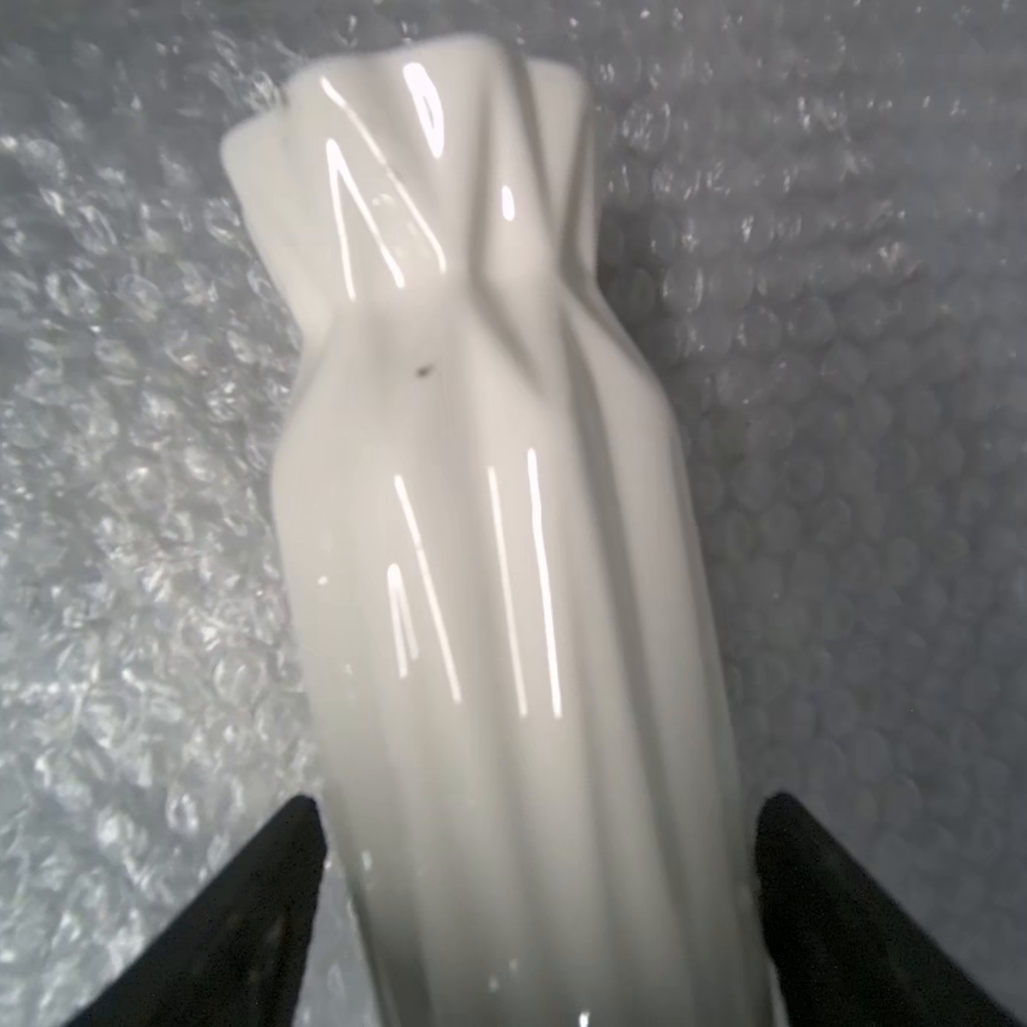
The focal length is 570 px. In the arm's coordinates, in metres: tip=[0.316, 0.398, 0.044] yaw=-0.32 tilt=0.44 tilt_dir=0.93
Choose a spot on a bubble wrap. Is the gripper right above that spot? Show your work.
Bubble wrap: pixel (960, 244)
Spot straight below the gripper: (497, 744)
Error right in the image ≈ 0.102 m
Error up in the image ≈ 0.103 m
Image right, in the arm's axes = (cos(yaw), sin(yaw)) = (cos(-0.32), sin(-0.32)) = (0.949, -0.315)
Image up, in the arm's axes = (-sin(yaw), cos(yaw)) = (0.315, 0.949)
Move = error right * image right + error up * image up = 0.102 * (0.949, -0.315) + 0.103 * (0.315, 0.949) = (0.129, 0.066) m
Target = tip + move = (0.316, 0.398) + (0.129, 0.066) = (0.445, 0.464) m
Length of the move = sqrt(0.129^2 + 0.066^2) = 0.145 m
Lined up (within 0.02 m)? 0.145 >= 0.02, so no
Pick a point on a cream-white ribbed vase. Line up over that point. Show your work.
Cream-white ribbed vase: pixel (481, 497)
Spot straight below the gripper: (497, 744)
Error right in the image ≈ -0.009 m
Error up in the image ≈ 0.053 m
Image right, in the arm's axes = (cos(yaw), sin(yaw)) = (cos(-0.32), sin(-0.32)) = (0.949, -0.315)
Image up, in the arm's axes = (-sin(yaw), cos(yaw)) = (0.315, 0.949)
Move = error right * image right + error up * image up = -0.009 * (0.949, -0.315) + 0.053 * (0.315, 0.949) = (0.008, 0.053) m
Target = tip + move = (0.316, 0.398) + (0.008, 0.053) = (0.324, 0.451) m
Length of the move = sqrt(0.008^2 + 0.053^2) = 0.054 m
Lined up to begin with (within 0.02 m)? 0.054 >= 0.02, so no
